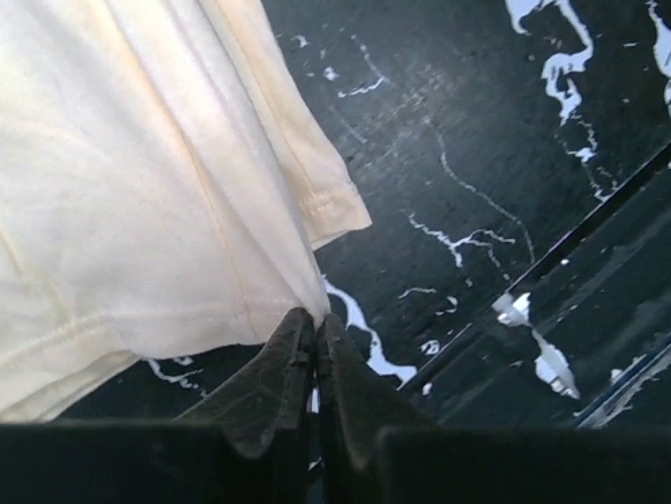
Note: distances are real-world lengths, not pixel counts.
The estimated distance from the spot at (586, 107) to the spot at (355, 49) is 8.6 centimeters.
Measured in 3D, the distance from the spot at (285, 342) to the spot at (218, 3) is 11.1 centimeters.
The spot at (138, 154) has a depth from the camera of 16.8 centimeters.
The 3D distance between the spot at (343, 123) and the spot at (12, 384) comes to 13.5 centimeters.
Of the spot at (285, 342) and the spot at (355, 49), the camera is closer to the spot at (285, 342).
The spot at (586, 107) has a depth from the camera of 20.8 centimeters.
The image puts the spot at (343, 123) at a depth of 19.4 centimeters.
